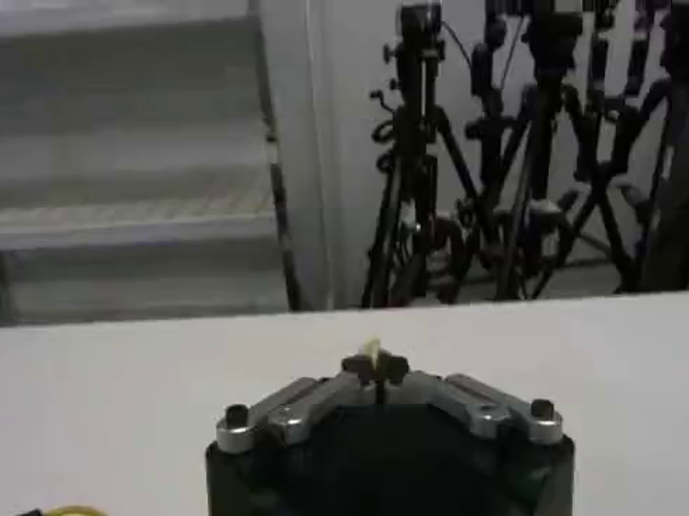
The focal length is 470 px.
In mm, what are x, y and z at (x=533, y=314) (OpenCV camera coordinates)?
(160, 48, 385)

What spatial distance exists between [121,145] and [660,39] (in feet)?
4.243

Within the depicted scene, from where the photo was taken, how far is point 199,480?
0.262 metres

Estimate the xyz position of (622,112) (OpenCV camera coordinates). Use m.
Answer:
(0.629, -0.328, 1.024)

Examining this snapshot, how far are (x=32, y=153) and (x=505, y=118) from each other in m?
1.164

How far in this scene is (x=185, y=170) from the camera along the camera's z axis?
1202mm

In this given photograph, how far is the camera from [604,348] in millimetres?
336

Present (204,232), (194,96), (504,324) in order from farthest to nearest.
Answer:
(194,96)
(204,232)
(504,324)

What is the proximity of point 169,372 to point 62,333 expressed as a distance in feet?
0.452

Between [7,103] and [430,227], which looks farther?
[7,103]

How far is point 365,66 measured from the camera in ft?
4.197

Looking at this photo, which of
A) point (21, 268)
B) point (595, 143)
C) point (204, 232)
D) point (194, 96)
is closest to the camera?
point (204, 232)

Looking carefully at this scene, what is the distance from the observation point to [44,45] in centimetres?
112.1

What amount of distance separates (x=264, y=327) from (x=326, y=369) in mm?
85

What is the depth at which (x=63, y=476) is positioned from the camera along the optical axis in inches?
10.79

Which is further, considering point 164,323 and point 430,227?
point 430,227

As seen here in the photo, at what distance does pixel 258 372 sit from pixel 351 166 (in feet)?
3.544

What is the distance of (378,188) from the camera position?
4.549 feet

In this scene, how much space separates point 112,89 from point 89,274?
0.508 m

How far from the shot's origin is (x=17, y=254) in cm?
131.6

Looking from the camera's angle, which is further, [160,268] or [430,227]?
[160,268]

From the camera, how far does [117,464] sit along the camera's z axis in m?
0.279

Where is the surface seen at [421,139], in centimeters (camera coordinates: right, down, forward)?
(13.7, -20.8, 81.9)
